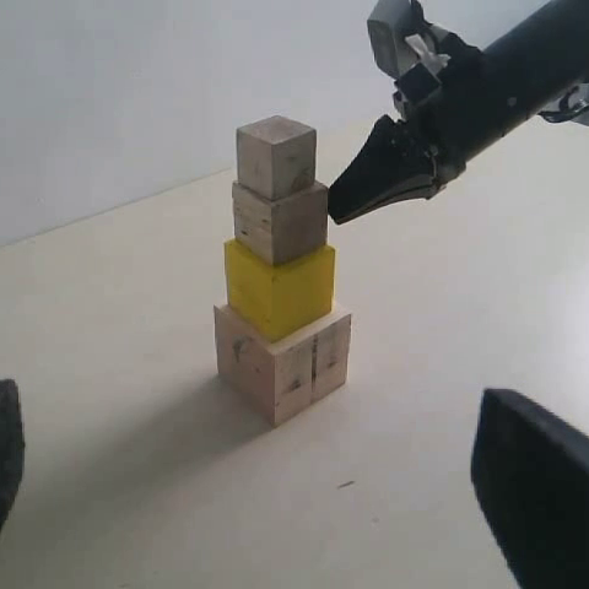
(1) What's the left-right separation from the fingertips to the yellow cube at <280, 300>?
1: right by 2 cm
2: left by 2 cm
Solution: 1
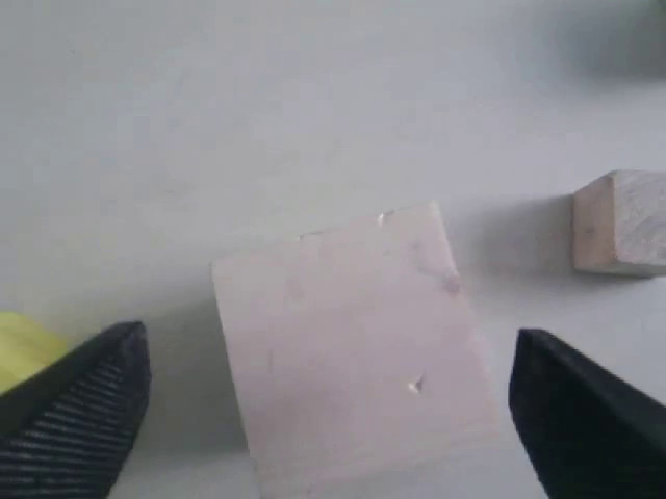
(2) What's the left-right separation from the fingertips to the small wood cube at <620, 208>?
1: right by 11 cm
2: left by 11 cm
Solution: 1
